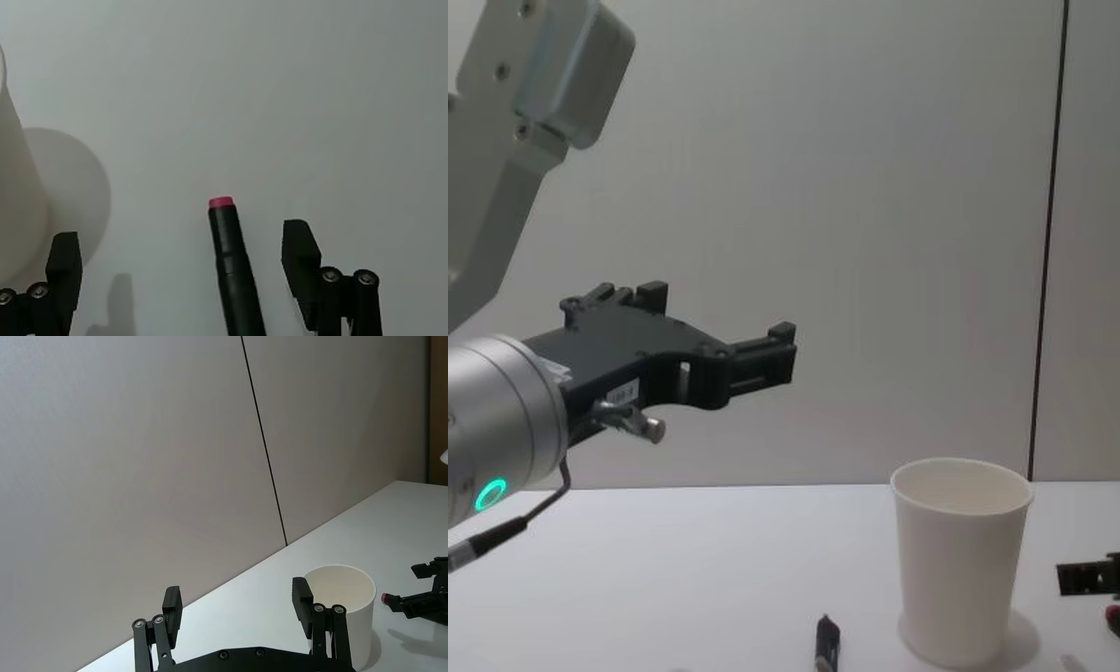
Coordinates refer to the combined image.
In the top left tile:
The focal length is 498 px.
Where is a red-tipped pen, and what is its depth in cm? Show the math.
Location: (231, 265)
Opposite edges: (218, 277), (251, 270)
Apparent size = √((251 - 218)² + (277 - 270)²) = 34 px
Real size ≈ 1.5 cm
Distance = focal length · real size / apparent size = 498 · 1.5 / 34 = 22.0 cm
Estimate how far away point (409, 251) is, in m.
0.23
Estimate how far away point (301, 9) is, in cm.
32.3
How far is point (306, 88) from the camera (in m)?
0.29
